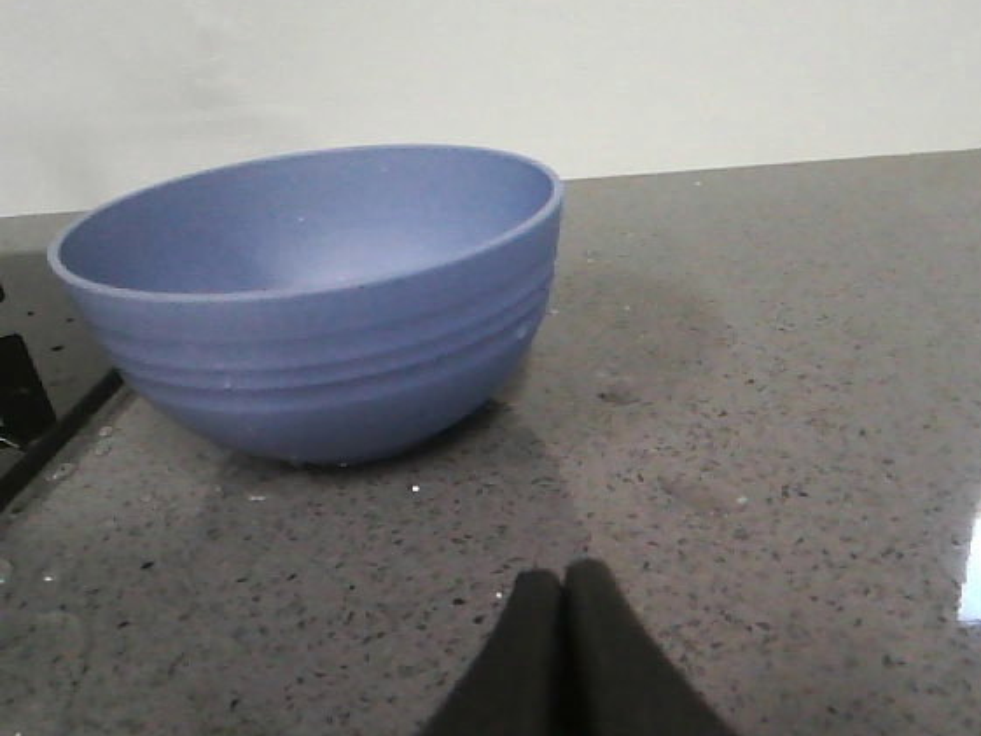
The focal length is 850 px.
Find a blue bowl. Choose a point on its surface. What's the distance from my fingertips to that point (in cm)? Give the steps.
Where the fingertips would meet: at (571, 628), depth: about 11.7 cm
Blue bowl: at (320, 308), depth: about 20.0 cm
Forward = object depth - fingertip depth = 20.0 - 11.7 = 8.3 cm
Right of the fingertips: about -5.8 cm
Down from the fingertips: about -5.2 cm
Straight-line distance = sqrt(forward^2 + right^2 + down^2) = sqrt(8.3^2 + (-5.8)^2 + (-5.2)^2) = 11.4 cm
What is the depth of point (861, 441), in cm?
26.4
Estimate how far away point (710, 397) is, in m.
0.292
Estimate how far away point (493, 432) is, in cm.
28.0
